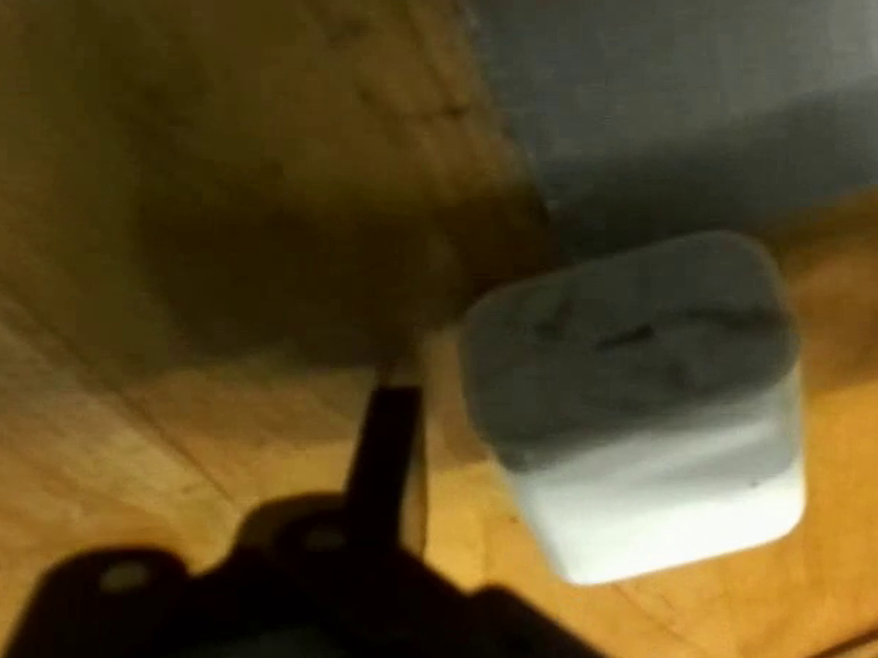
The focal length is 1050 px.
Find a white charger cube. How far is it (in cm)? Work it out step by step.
Position in the image: (643, 436)
Edge pixels: (491, 454), (798, 368)
Size in pixels = sqrt((798 - 491)^2 + (454 - 368)^2) = 319 px
Actual size ≈ 3.8 cm
Depth = focal length * actual size / size in pixels = 1050 * 3.8 / 319 = 12.5 cm
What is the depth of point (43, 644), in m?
0.094
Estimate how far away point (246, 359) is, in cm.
14.5
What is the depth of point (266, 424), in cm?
15.8
